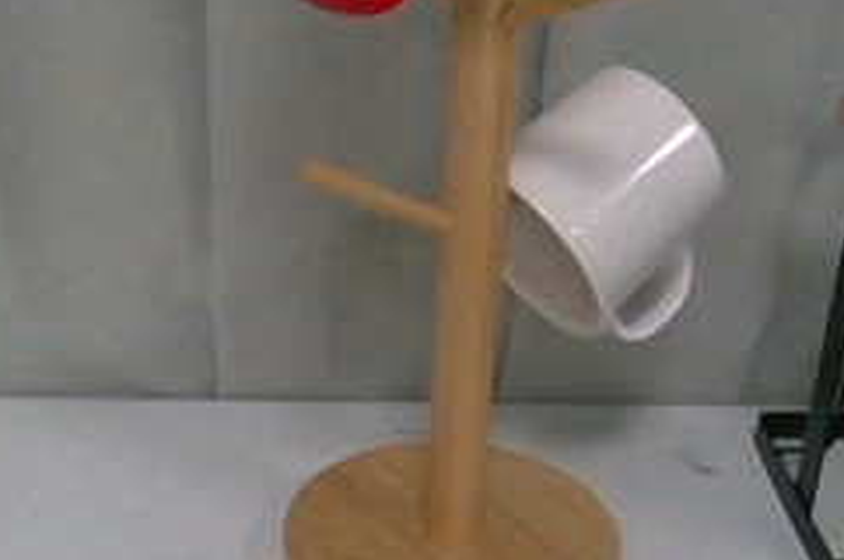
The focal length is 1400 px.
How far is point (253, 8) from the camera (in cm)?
49.7
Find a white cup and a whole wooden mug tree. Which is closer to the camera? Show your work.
White cup: pixel (614, 169), depth ≈ 45.7 cm
Whole wooden mug tree: pixel (443, 551), depth ≈ 51.5 cm
Comparison: 45.7 < 51.5
Closer to the camera: white cup
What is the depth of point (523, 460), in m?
0.567
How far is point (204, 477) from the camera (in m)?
0.576
